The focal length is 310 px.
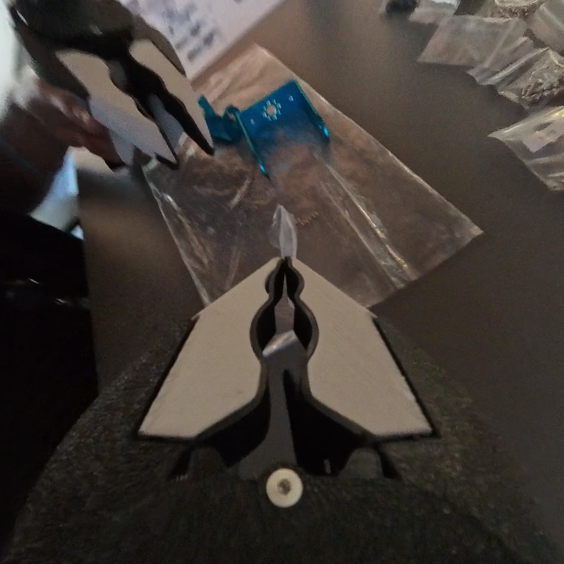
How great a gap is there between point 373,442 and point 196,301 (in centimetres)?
19.4

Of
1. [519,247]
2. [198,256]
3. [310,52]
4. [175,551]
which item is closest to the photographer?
[175,551]

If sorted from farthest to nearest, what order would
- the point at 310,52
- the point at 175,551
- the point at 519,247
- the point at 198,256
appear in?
the point at 310,52 > the point at 198,256 > the point at 519,247 > the point at 175,551

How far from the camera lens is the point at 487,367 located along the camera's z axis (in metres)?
0.152

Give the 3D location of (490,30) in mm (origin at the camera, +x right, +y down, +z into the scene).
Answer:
(151, -181, 224)

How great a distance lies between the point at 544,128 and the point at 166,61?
0.258 metres

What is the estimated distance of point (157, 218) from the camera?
0.290 meters

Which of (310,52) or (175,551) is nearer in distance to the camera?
(175,551)

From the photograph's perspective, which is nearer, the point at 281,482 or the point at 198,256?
the point at 281,482

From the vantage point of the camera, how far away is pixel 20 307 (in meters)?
0.269

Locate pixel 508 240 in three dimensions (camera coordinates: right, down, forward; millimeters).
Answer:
(128, -23, 171)

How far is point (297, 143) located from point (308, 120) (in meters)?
0.025

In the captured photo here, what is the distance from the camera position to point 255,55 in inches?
13.02

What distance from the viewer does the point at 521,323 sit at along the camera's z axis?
6.06 inches

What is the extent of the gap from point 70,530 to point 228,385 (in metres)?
0.036

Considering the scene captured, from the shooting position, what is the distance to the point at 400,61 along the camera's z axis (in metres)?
0.252

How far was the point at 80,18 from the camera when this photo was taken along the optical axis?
0.222m

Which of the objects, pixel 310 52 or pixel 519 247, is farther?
pixel 310 52

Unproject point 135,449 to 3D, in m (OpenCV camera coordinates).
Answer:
(-0.029, 0.033, 0.061)

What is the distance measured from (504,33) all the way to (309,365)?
0.282 metres

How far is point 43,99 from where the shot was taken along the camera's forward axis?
0.266 metres

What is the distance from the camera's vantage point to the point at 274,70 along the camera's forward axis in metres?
0.309

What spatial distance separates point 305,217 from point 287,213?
1.3 cm
